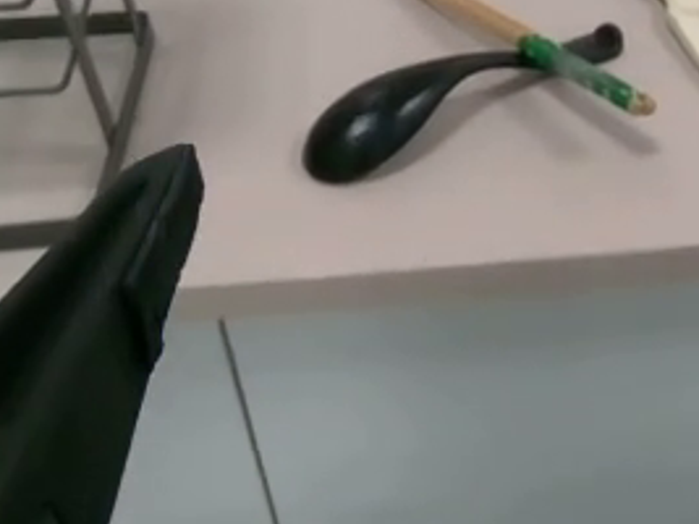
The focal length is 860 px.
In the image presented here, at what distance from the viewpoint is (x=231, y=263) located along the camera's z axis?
310 millimetres

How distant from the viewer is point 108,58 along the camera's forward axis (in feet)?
1.333

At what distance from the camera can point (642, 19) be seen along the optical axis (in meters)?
0.412

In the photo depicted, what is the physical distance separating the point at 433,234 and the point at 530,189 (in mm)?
45

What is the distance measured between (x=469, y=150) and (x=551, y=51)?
0.057 meters

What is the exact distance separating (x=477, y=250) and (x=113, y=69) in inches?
7.77

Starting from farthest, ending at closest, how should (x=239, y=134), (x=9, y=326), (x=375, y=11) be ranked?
(x=375, y=11) → (x=239, y=134) → (x=9, y=326)

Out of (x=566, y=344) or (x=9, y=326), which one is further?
(x=566, y=344)

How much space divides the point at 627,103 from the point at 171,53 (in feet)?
0.713

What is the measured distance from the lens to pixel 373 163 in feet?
1.096

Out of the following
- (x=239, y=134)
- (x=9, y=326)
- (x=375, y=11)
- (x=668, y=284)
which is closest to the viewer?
(x=9, y=326)

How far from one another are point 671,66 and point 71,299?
1.131ft

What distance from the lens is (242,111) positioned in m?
0.377

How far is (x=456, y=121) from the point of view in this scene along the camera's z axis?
35.8cm

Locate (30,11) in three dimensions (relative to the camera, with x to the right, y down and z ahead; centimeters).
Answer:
(-16.0, -12.7, 45.3)

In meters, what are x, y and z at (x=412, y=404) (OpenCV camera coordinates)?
(0.027, 0.061, 0.371)

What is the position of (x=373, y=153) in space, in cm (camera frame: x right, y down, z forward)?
(0.9, -4.2, 33.2)

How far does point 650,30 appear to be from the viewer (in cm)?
40.5

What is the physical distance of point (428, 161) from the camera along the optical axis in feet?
1.120

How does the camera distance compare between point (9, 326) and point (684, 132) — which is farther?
point (684, 132)

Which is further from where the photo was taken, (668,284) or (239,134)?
(239,134)

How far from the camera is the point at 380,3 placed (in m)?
0.439

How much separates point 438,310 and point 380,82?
0.093m
